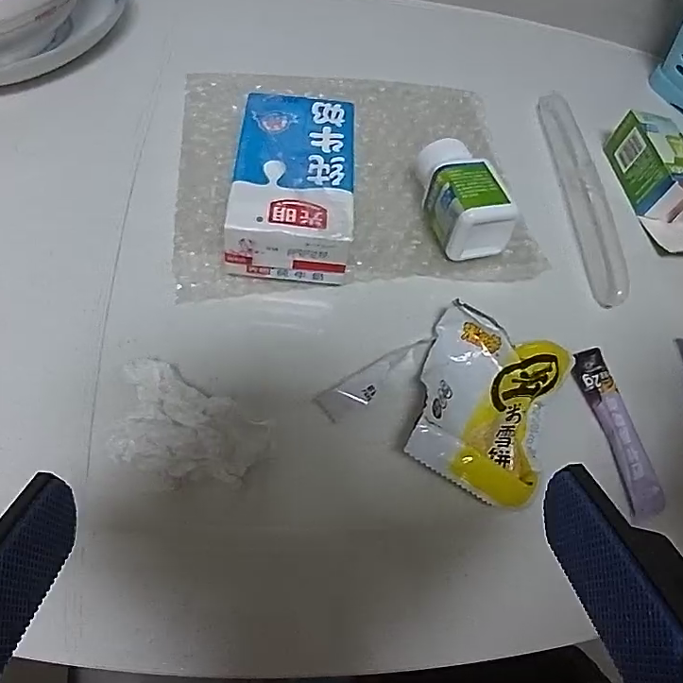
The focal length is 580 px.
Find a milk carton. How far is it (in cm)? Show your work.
Position in the image: (290, 218)
Edge pixels: (231, 180), (352, 194)
Apparent size = √((352 − 231)² + (194 − 180)²) = 122 px
Real size ≈ 6.3 cm
Distance = focal length × real size / apparent size = 580 × 6.3 / 122 = 30.0 cm
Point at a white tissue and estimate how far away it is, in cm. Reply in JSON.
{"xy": [179, 435], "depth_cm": 26.9}
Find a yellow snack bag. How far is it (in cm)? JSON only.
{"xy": [489, 384], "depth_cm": 29.7}
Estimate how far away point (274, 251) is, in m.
0.29
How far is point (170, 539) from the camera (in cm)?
24.4
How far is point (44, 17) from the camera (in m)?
0.36
